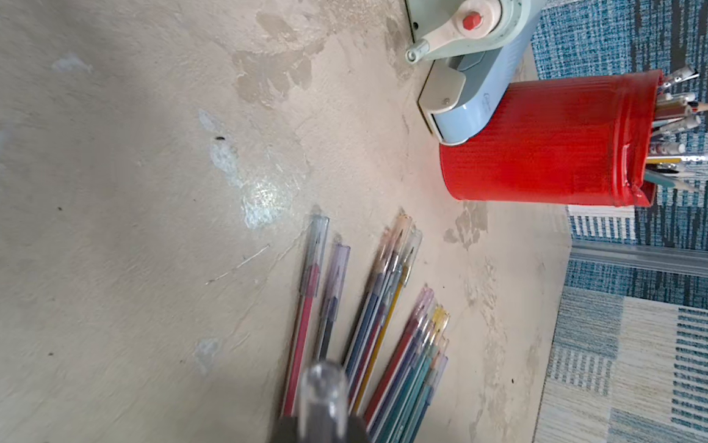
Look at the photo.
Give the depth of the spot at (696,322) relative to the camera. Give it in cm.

79.0 centimeters

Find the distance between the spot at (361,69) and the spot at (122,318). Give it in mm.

202 millimeters

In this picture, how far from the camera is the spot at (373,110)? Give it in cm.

29.2 centimeters

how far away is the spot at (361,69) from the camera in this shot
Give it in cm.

27.7 centimeters

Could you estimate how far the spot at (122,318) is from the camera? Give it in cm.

16.3 centimeters

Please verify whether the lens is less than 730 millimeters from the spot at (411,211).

Yes

